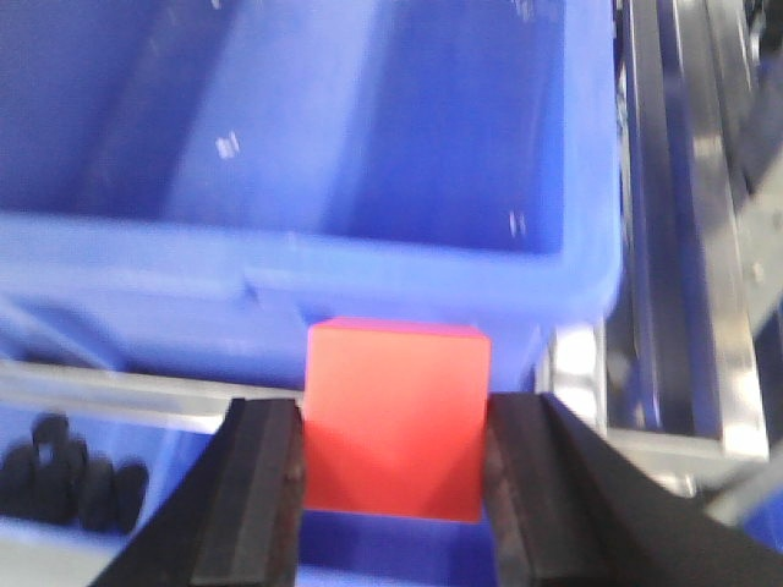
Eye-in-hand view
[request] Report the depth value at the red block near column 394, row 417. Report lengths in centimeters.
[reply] 10.9 centimeters.
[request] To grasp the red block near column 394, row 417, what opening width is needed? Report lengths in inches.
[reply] 1.3 inches.
